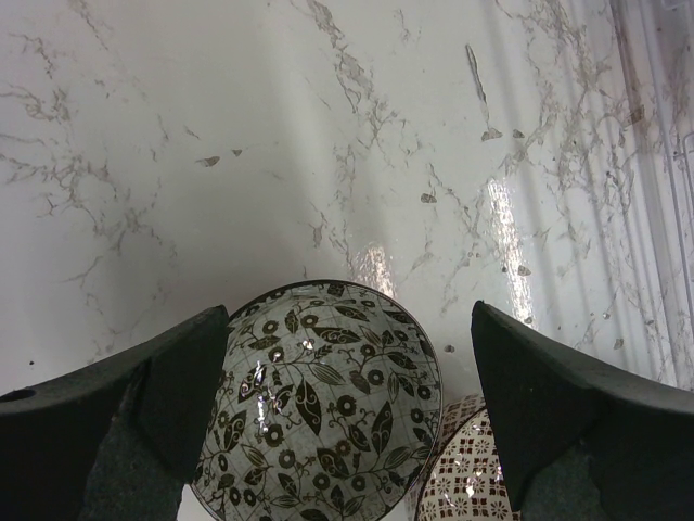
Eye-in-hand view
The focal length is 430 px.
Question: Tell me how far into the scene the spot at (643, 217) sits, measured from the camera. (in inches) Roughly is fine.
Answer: It's 12 in away.

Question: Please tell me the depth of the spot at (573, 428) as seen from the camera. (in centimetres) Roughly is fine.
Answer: Somewhere near 8 cm.

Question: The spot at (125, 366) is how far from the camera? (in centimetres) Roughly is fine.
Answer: It's about 9 cm away.

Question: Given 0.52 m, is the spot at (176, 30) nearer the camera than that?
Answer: Yes

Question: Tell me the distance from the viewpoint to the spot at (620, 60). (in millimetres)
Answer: 304 mm from the camera.

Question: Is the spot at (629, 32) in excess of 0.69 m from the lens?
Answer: No

